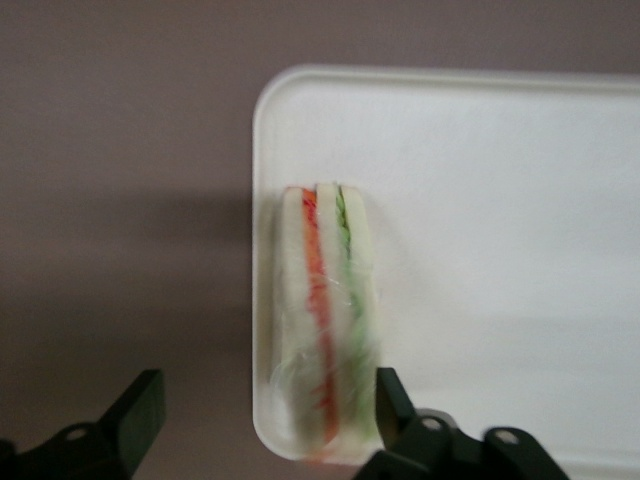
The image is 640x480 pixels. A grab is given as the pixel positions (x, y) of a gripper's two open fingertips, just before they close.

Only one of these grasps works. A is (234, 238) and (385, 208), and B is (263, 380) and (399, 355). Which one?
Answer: B

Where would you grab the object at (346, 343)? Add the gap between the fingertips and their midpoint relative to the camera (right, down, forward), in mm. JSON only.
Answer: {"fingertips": [[245, 358], [412, 329]], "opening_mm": 82, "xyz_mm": [2, 47, 186]}

